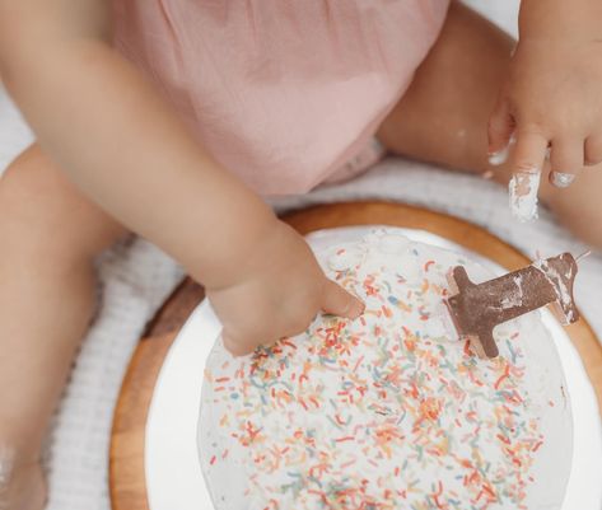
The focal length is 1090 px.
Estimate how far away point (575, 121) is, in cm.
48.0
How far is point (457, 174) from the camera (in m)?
0.59
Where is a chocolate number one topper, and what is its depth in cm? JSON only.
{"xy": [511, 299], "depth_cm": 45.6}
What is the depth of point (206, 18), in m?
0.47
